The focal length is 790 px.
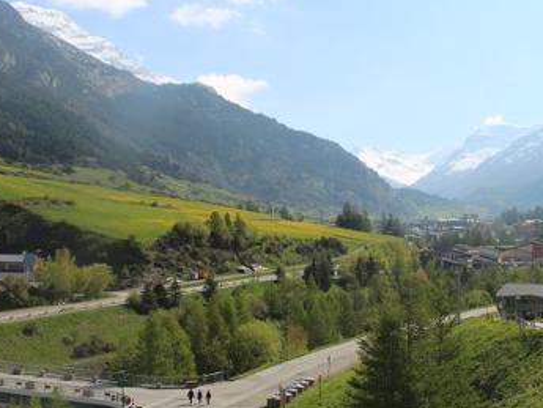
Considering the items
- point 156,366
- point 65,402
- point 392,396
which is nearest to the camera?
point 392,396

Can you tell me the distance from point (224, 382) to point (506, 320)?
2693 cm

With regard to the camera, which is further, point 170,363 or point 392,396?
point 170,363

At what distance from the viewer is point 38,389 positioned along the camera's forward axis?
6770 centimetres

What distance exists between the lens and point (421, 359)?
32456mm

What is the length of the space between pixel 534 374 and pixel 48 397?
37333 millimetres

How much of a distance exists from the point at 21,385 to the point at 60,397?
34.2ft

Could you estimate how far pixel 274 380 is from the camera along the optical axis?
7429 centimetres

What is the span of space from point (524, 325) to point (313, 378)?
19.9 meters

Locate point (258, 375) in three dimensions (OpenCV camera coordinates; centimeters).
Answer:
(-116, 1671, 7760)

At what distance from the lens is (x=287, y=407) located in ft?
201

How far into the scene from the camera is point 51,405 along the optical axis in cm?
6145

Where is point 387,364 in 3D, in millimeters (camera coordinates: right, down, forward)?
(4808, 6618, 32433)

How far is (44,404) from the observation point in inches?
2477

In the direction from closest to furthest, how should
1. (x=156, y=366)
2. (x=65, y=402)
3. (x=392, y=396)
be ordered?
(x=392, y=396)
(x=65, y=402)
(x=156, y=366)

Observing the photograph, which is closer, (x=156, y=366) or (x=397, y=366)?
(x=397, y=366)

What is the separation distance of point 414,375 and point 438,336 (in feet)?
22.3

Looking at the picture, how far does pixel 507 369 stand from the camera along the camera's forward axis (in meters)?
53.0

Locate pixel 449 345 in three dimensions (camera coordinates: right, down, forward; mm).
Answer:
(9266, 7386, 40764)

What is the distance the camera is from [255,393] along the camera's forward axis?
224 feet

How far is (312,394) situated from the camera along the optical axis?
65.1m

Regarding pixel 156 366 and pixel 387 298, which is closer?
pixel 387 298

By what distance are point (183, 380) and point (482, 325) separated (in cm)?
2800
